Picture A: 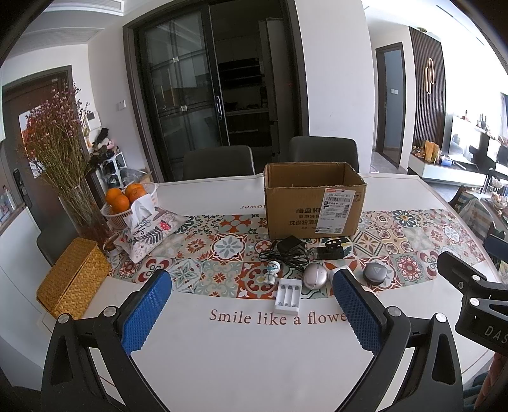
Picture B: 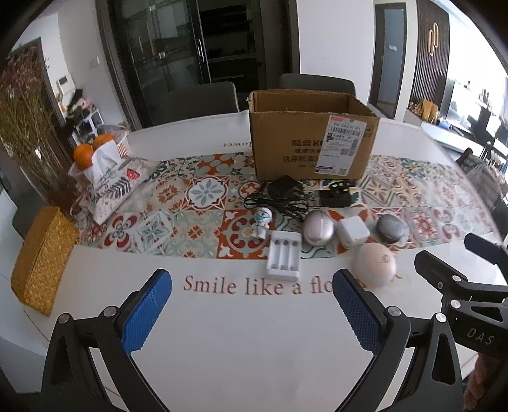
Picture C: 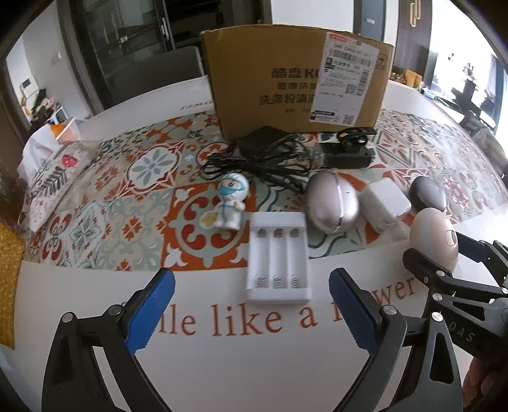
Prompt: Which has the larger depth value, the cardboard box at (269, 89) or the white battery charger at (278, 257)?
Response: That's the cardboard box.

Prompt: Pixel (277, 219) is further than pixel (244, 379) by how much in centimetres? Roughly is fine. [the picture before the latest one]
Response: By about 15 cm.

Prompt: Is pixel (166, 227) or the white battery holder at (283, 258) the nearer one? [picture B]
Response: It looks like the white battery holder at (283, 258) is nearer.

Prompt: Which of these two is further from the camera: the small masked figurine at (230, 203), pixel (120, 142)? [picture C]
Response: pixel (120, 142)

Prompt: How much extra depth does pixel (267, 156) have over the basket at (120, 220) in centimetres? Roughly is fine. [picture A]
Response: About 256 cm.

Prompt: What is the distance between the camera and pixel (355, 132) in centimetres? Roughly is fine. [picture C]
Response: It's 18 cm away.

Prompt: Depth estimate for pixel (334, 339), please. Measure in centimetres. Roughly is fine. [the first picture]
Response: It's 27 cm away.

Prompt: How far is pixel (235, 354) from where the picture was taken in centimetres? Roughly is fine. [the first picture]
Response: Around 28 cm.

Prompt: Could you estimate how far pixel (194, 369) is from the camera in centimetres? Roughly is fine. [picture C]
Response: That's 11 cm.

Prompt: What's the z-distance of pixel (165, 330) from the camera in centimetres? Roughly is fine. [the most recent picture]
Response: About 13 cm from the camera.

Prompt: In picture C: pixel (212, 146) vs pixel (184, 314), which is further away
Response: I'd go with pixel (212, 146).

